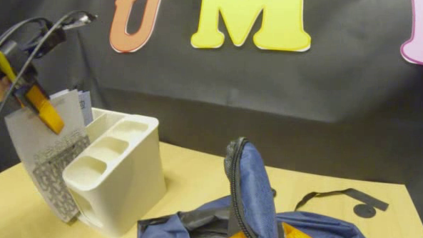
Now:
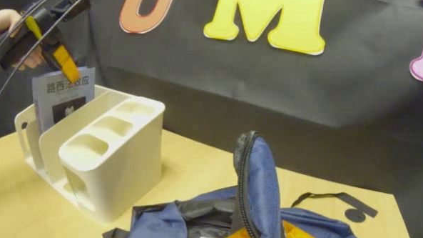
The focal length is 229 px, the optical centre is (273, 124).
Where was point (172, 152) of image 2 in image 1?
[176, 165]
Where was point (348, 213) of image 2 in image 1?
[357, 209]
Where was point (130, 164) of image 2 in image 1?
[132, 180]
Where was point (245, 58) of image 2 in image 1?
[235, 64]
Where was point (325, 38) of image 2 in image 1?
[310, 33]
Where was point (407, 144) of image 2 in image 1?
[411, 132]
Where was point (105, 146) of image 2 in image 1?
[104, 165]
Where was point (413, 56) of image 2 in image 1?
[403, 39]
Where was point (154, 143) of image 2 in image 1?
[153, 158]
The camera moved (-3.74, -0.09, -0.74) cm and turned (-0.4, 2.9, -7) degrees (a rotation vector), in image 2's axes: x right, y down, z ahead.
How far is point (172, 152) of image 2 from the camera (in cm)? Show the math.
Match in image 1: (176, 165)
Lens distortion: too large to triangulate
Depth: about 63.4 cm
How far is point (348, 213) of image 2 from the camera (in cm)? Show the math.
Match in image 1: (357, 209)
Lens distortion: too large to triangulate
Depth: about 52.8 cm
